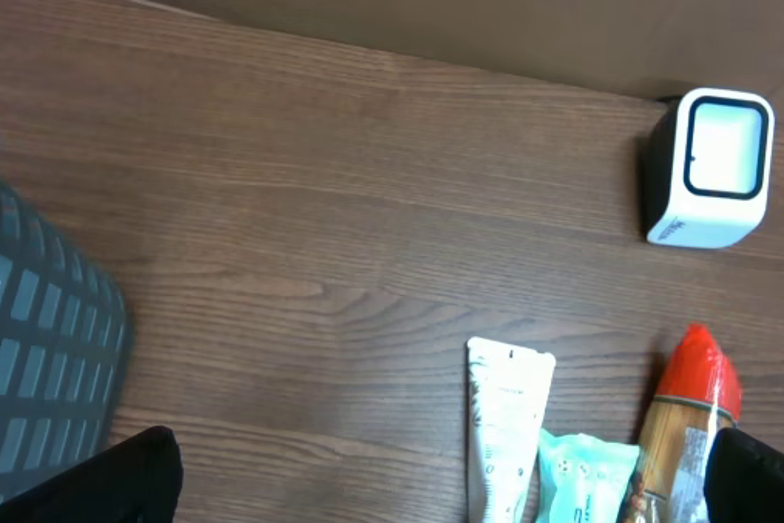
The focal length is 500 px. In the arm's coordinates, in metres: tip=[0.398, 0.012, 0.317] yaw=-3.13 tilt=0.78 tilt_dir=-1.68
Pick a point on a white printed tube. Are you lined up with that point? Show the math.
White printed tube: pixel (511, 371)
Going straight down, the gripper lands at: (383, 445)
Gap right in the image ≈ 0.104 m
Gap up in the image ≈ 0.061 m
Image right, in the arm's axes = (cos(yaw), sin(yaw)) = (cos(-3.13), sin(-3.13)) = (-1.000, -0.012)
Image up, in the arm's axes = (-sin(yaw), cos(yaw)) = (0.012, -1.000)
Move = gap right × image right + gap up × image up = 0.104 × (-1.000, -0.012) + 0.061 × (0.012, -1.000) = (-0.103, -0.062) m
New position = tip + move = (0.398, 0.012) + (-0.103, -0.062) = (0.295, -0.050) m
Distance to move = √((-0.103)² + (-0.062)²) = 0.120 m
Lined up (within 0.02 m)? 0.120 ≥ 0.02, so no
